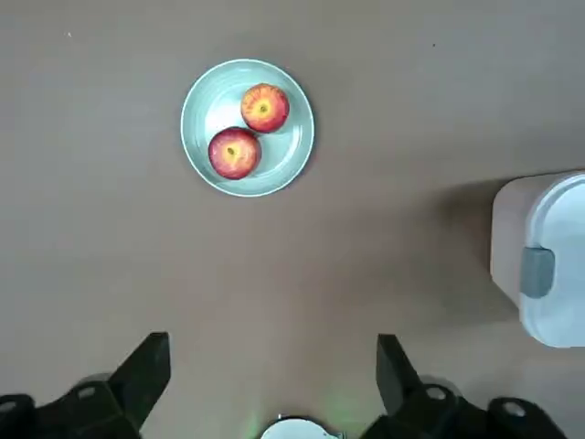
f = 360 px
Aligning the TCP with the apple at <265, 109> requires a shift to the left.
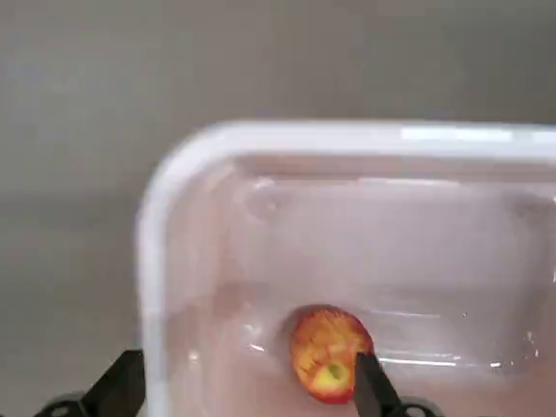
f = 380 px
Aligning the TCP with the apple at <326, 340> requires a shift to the right.
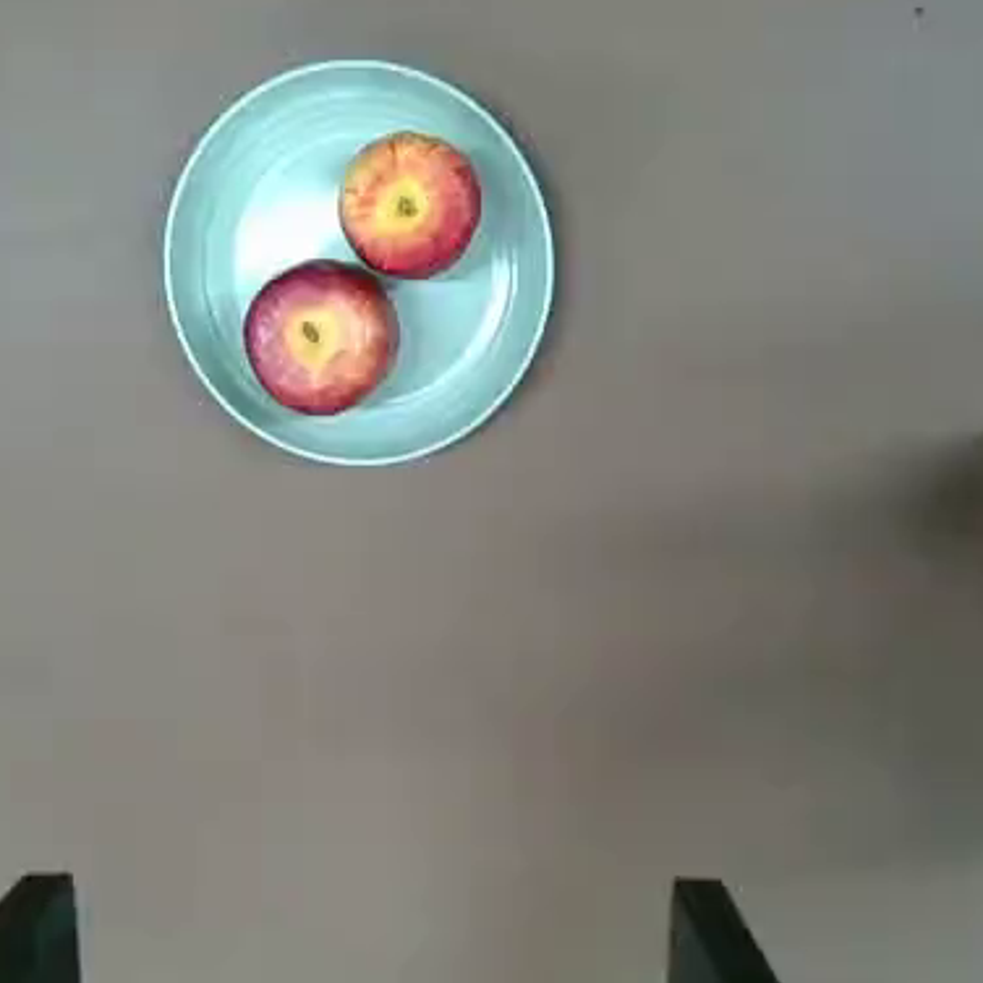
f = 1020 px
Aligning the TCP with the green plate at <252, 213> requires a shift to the left.
